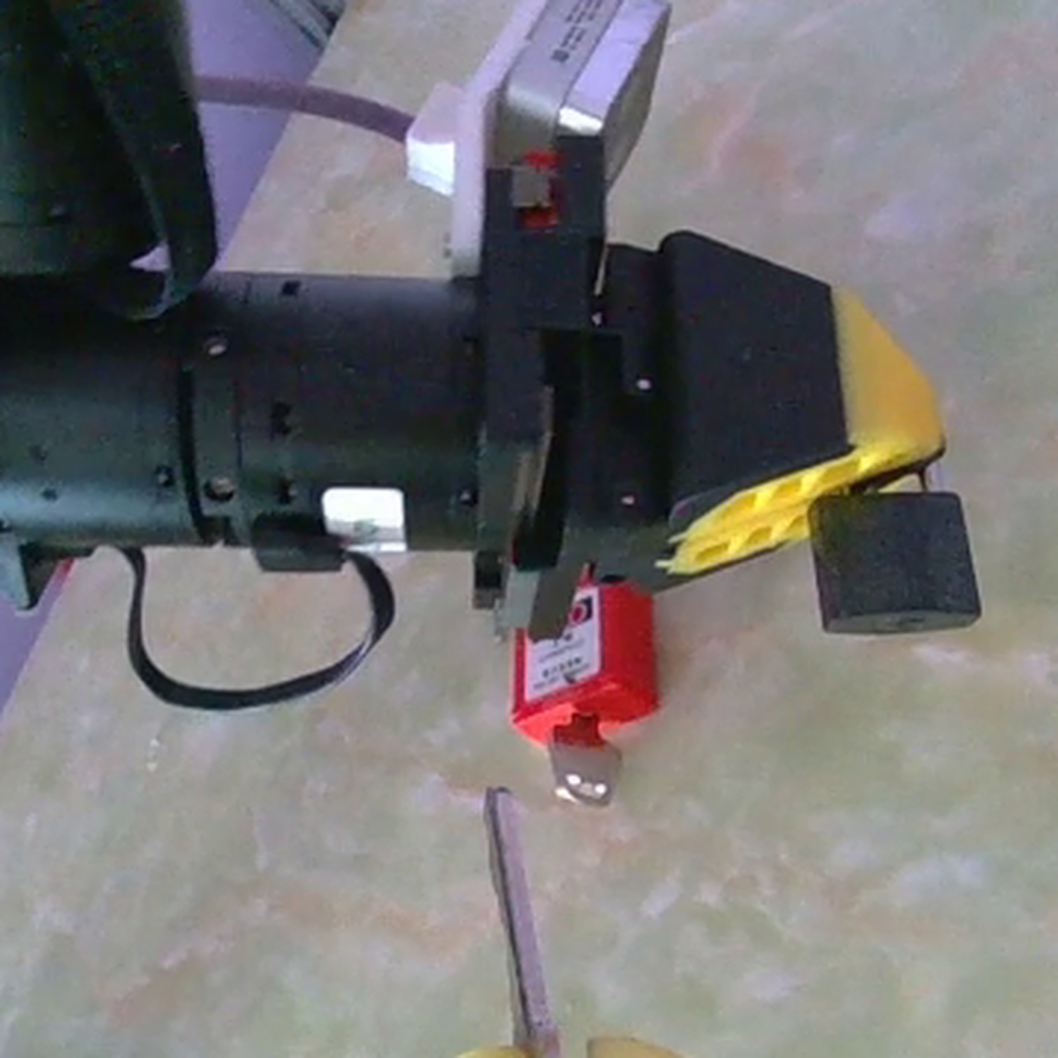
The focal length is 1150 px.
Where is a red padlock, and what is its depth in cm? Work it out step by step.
Position in the image: (587, 679)
Edge pixels: (514, 692), (655, 692)
Size in the image = 655 - 514 = 141 px
True size ≈ 4.2 cm
Depth = focal length * true size / size in the image = 1150 * 4.2 / 141 = 34.3 cm
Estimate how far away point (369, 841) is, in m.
0.388
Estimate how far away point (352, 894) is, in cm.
38.3
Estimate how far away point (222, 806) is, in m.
0.455
